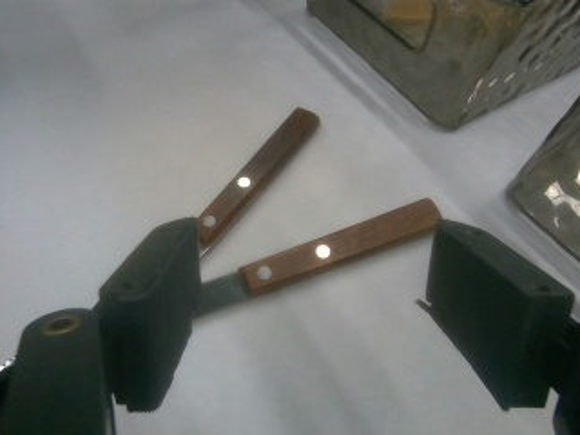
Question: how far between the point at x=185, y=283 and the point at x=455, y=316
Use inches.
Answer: 2.4

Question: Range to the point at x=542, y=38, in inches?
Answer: 8.0

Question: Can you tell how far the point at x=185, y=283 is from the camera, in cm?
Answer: 8.7

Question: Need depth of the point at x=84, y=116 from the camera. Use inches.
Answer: 8.9

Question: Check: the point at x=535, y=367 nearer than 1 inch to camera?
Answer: no

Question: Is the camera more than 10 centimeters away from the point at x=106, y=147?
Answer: yes

